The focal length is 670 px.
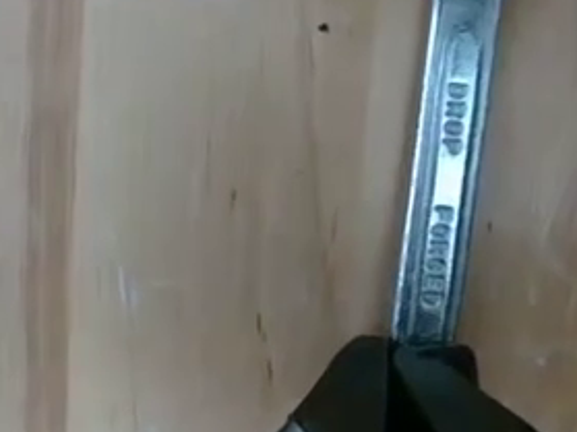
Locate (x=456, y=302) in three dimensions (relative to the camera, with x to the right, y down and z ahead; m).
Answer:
(0.025, 0.013, 0.096)

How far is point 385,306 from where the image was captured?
9.7cm

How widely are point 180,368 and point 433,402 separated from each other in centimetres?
3.8

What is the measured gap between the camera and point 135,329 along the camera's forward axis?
9.5cm

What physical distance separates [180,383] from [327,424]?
3.3cm

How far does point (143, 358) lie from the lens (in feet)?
0.314

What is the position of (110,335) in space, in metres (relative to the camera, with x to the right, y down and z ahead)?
(-0.025, 0.017, 0.095)

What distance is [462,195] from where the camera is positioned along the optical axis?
95mm

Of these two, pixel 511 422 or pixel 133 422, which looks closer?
pixel 511 422

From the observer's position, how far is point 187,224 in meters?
0.093

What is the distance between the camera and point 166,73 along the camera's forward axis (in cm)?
9.0

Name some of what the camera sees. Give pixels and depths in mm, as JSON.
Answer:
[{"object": "silver wrench", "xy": [445, 180], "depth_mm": 95}]

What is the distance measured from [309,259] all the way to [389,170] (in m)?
0.017

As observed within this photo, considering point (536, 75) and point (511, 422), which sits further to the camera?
point (536, 75)

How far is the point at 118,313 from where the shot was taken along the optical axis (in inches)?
3.70

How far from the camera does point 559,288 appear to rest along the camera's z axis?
0.319 feet

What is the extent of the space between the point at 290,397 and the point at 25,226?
0.146 feet
